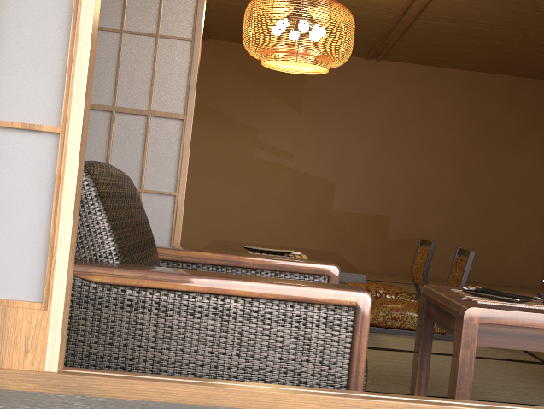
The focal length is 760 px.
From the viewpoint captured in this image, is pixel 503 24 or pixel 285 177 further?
pixel 285 177

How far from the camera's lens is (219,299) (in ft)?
5.74

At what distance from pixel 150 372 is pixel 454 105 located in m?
7.68

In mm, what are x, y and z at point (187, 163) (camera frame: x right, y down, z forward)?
(-319, -154, 2909)

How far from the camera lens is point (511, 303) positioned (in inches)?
80.8

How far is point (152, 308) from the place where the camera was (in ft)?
5.72

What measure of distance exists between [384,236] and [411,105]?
158 centimetres

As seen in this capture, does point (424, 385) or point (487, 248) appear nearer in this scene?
point (424, 385)

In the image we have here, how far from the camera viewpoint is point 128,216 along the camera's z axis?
2.10m

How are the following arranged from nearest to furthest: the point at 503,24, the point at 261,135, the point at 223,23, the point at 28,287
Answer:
the point at 28,287
the point at 503,24
the point at 223,23
the point at 261,135

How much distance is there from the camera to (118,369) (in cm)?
175

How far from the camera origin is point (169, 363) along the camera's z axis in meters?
1.75

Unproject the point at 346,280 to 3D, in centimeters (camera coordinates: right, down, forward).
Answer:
(42, 43, 427)

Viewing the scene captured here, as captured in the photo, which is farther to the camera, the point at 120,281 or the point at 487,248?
the point at 487,248

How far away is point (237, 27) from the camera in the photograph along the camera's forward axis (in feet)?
26.5

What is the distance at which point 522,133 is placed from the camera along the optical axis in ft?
29.1

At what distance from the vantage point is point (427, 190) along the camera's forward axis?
8864 millimetres

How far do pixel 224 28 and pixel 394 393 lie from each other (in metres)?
5.90

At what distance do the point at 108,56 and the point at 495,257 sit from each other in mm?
6818

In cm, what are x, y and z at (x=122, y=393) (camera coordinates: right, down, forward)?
(-24, 30, 124)

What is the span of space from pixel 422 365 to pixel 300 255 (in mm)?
3012

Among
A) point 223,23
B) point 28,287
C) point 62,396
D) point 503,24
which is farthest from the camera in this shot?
point 223,23

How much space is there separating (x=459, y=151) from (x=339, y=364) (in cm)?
748
